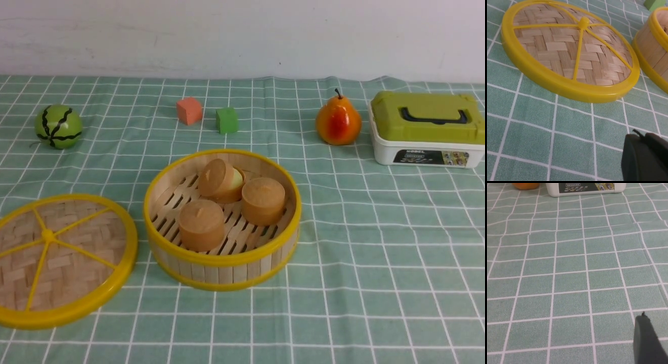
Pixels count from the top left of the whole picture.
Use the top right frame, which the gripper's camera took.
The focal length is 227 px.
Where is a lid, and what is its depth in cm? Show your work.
Location: (570, 48)
Opposite edges: (502, 20), (636, 83)
Size in the image = sqrt((636 - 502)^2 + (83 - 20)^2) = 148 px
True size ≈ 20.4 cm
Distance = focal length * true size / size in the image = 227 * 20.4 / 148 = 31.3 cm
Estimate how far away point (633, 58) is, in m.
0.36
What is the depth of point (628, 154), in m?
0.11
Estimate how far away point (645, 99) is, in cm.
32.8
